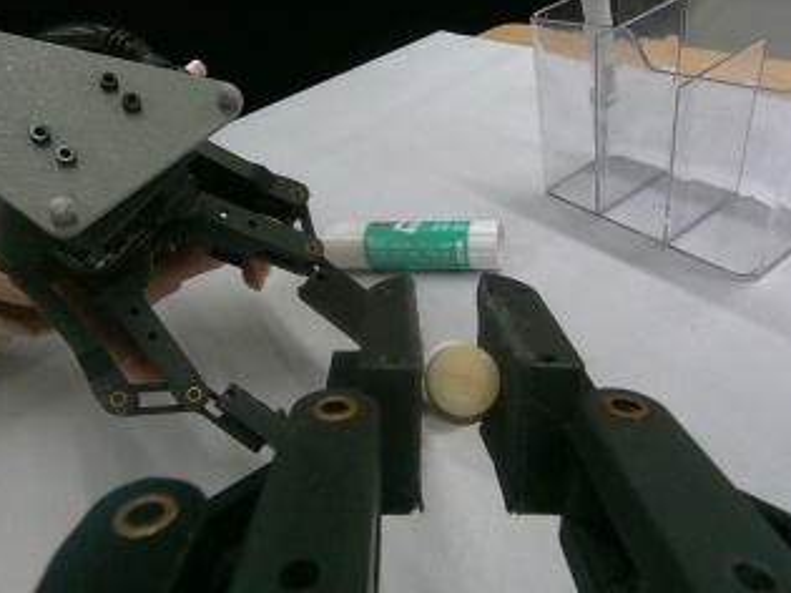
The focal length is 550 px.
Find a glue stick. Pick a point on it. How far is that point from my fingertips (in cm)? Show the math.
Where the fingertips would meet: at (441, 322), depth ≈ 11.2 cm
Glue stick: at (382, 244), depth ≈ 28.5 cm
Ahead = object depth − fingertip depth = 28.5 − 11.2 = 17.3 cm
Right of the fingertips ≈ -1.7 cm
Down from the fingertips ≈ -3.0 cm
Straight-line distance = √(ahead² + right² + down²) = √(17.3² + (-1.7)² + (-3.0)²) = 17.6 cm
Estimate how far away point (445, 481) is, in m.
0.198
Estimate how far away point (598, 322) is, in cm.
23.8
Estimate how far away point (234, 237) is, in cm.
19.6
